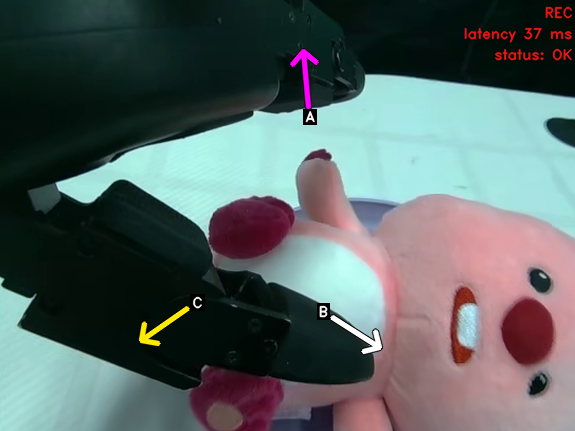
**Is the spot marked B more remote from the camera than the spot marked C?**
Yes.

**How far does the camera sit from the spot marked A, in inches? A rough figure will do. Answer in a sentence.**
The distance between the lens and the spot marked A is 4 inches.

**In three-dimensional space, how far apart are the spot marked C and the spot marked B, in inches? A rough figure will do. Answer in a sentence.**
As the crow flies, the spot marked C to the spot marked B is 4 inches.

